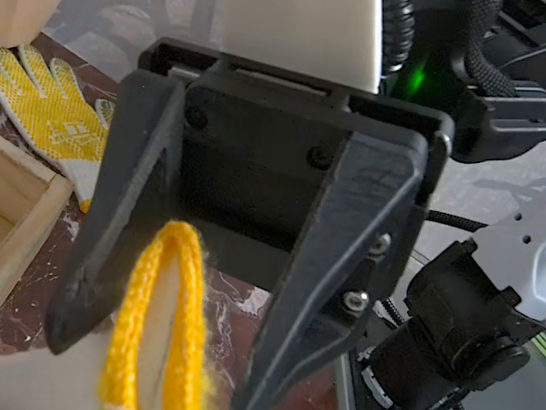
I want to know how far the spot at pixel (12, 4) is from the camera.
~50.4cm
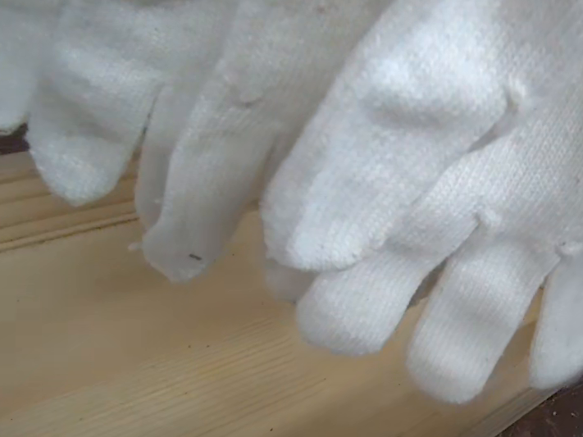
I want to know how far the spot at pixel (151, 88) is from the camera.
~18.5cm
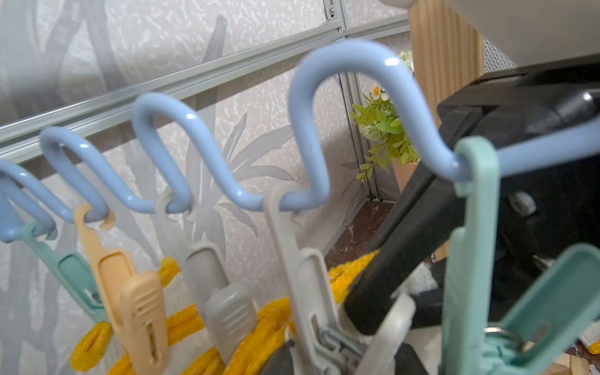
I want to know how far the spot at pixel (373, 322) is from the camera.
~9.6cm
